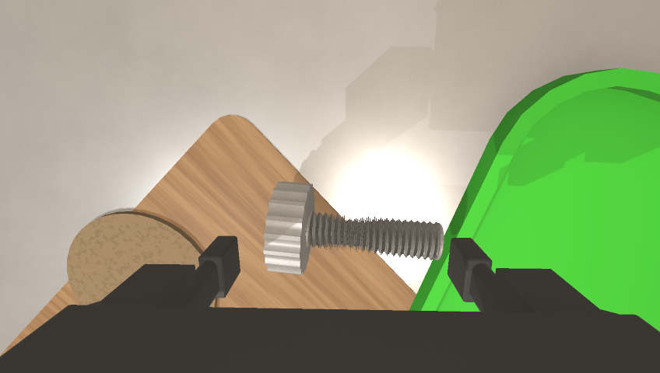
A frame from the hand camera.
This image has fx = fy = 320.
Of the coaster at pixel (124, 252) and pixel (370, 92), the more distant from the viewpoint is the coaster at pixel (124, 252).
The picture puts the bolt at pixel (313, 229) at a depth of 16.1 centimeters.
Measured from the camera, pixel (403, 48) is 16.3 centimeters away.
